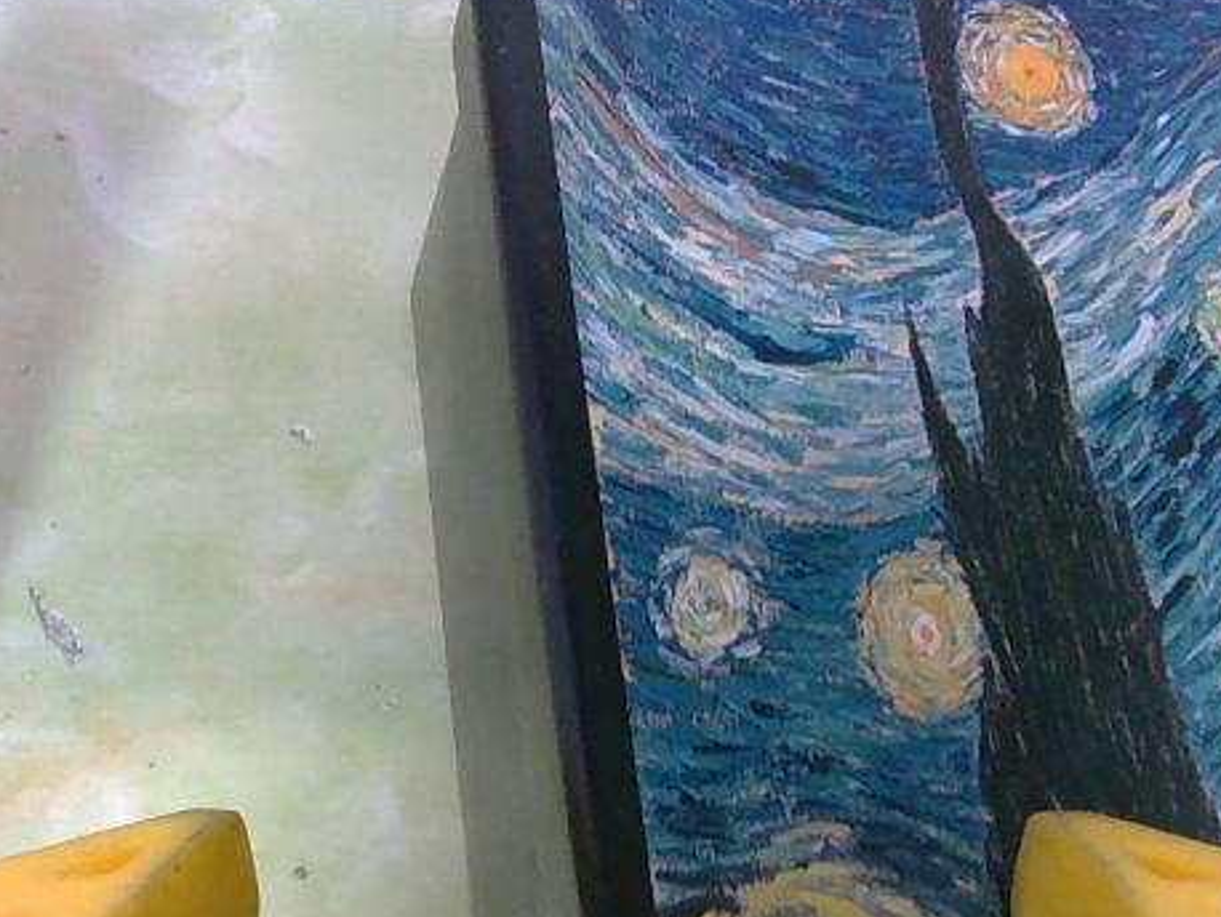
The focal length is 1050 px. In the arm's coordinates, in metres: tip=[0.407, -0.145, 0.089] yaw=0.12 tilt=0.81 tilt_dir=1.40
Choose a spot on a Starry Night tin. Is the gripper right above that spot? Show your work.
Starry Night tin: at (947, 299)
Spot straight below the gripper: (630, 798)
Offset right in the image ≈ 0.029 m
Offset up in the image ≈ 0.047 m
Image right, in the arm's axes = (cos(yaw), sin(yaw)) = (cos(0.12), sin(0.12)) = (0.993, 0.120)
Image up, in the arm's axes = (-sin(yaw), cos(yaw)) = (-0.120, 0.993)
Move = offset right × image right + offset up × image up = 0.029 × (0.993, 0.120) + 0.047 × (-0.120, 0.993) = (0.023, 0.050) m
Goal = tip + move = (0.407, -0.145) + (0.023, 0.050) = (0.430, -0.095) m
Length of the move = √(0.023² + 0.050²) = 0.055 m
Lined up (within 0.02 m)? 0.055 ≥ 0.02, so no
